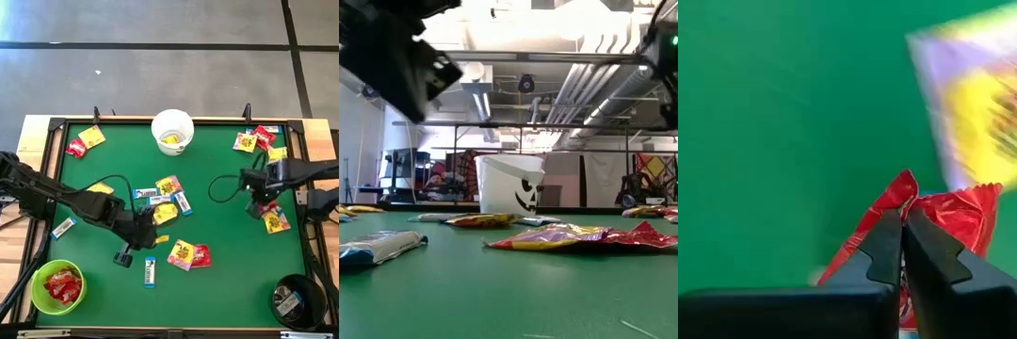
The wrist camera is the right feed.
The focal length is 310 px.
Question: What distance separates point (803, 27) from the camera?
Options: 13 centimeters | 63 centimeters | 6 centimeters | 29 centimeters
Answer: 13 centimeters

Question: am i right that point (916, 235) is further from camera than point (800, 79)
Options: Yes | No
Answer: No

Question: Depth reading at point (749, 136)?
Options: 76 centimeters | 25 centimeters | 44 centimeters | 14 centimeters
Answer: 14 centimeters

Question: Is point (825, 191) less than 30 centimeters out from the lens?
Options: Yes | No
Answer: Yes

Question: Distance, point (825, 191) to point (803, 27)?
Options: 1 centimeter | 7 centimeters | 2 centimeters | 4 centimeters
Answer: 7 centimeters

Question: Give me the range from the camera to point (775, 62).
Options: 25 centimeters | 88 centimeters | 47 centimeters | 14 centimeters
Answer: 14 centimeters

